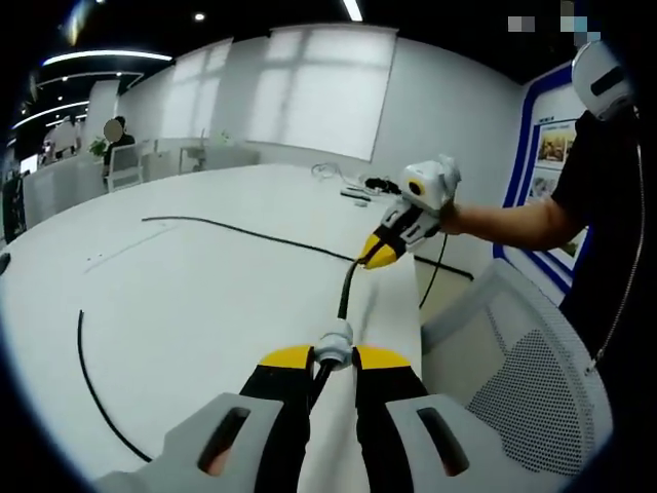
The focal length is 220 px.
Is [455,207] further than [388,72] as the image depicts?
No

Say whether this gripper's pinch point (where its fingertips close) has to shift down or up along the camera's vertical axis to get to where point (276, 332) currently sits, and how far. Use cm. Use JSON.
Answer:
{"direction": "down", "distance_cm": 4.9}

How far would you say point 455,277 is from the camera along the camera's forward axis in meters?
2.318

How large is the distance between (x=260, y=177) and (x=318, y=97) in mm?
1656

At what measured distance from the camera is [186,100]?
94.69 inches

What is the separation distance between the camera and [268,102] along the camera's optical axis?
223.0cm

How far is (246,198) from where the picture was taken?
746mm

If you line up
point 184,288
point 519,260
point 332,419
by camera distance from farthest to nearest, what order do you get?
point 519,260 → point 184,288 → point 332,419

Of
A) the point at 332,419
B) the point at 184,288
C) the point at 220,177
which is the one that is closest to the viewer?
the point at 332,419

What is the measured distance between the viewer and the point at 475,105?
1.576 metres

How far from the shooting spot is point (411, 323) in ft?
1.070

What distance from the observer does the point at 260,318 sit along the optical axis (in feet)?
0.901

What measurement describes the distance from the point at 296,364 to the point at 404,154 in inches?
93.58

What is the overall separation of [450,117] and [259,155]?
234.4 cm

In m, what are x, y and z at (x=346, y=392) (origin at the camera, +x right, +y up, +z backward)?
(0.015, -0.158, -0.201)

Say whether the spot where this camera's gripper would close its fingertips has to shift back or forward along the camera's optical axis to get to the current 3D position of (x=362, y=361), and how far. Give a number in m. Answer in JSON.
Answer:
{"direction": "back", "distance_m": 0.024}

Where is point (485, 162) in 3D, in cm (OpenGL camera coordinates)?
(165.2, 93.2, -179.6)

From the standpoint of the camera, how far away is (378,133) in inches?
81.11

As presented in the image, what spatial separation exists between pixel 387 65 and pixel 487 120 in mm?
1252

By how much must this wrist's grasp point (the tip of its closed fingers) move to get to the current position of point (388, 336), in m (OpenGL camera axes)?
(0.078, -0.069, -0.177)

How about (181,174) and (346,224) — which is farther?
(181,174)

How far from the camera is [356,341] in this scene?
0.899 feet

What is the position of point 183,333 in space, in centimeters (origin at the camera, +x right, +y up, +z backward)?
(-18.7, -10.6, -21.1)

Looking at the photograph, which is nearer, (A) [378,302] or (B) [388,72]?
(A) [378,302]

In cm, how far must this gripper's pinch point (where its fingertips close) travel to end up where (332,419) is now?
12.4

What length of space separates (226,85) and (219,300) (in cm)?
341.4

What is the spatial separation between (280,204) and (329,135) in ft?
6.189
